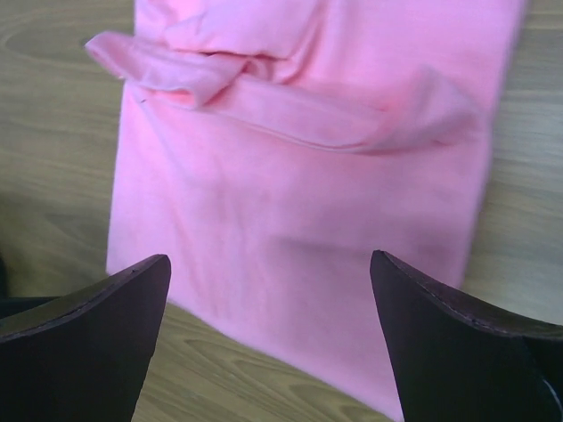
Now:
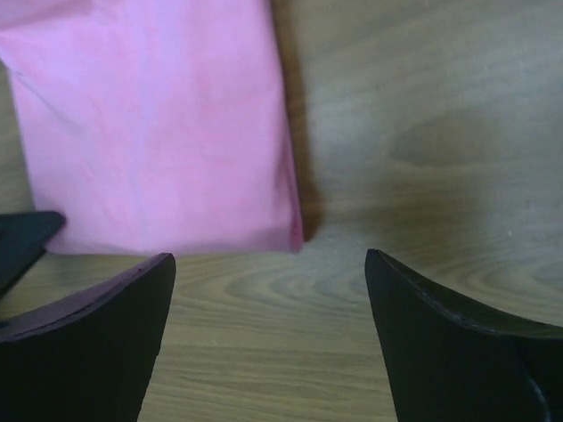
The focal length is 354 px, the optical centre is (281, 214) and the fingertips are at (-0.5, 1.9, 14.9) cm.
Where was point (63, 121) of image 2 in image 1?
[175, 164]
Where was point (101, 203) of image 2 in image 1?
[191, 262]
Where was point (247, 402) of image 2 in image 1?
out of view
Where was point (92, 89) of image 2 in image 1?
[224, 151]
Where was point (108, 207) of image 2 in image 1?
[197, 273]
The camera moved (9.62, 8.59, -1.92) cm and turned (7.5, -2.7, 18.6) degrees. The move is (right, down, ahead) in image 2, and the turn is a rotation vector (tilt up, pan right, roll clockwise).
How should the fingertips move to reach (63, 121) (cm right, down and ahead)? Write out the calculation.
Same point in image 1: (175, 164)
Lens distortion: small
Without the rotation = (175, 164) rotated by (-7.5, 2.7, -18.6) degrees = (190, 243)
Shift in x = 190 - 63 = 127 px
Pixels from centre = 190 - 281 = -91 px
Depth = (focal length * move right - pixels from centre * move ahead) / shift = (354 * 9.62 - (-91) * (-1.92)) / 127 = (3405.48 - 174.72) / 127 = 3230.76 / 127 = 25.4 cm
Right of the camera ~ -15.8 cm
Down from the camera ~ -6.8 cm
Offset = (right, down, depth) - fingertips = (-15.8, -6.8, 25.4) - (-0.5, 1.9, 14.9) = (-15.3, -8.7, 10.5) cm
Between the fingers? no
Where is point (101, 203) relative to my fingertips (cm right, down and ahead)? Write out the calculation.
Same point in image 1: (191, 262)
Lens distortion: small
Without the rotation = (191, 262) rotated by (-7.5, 2.7, -18.6) degrees = (234, 333)
Shift in x = 234 - 101 = 133 px
Pixels from centre = 234 - 281 = -47 px
Depth = (focal length * move right - pixels from centre * move ahead) / shift = (354 * 9.62 - (-47) * (-1.92)) / 133 = (3405.48 - 90.24) / 133 = 3315.24 / 133 = 24.9 cm
Right of the camera ~ -12.8 cm
Down from the camera ~ -0.8 cm
Offset = (right, down, depth) - fingertips = (-12.8, -0.8, 24.9) - (-0.5, 1.9, 14.9) = (-12.3, -2.7, 10.0) cm
Between the fingers? no
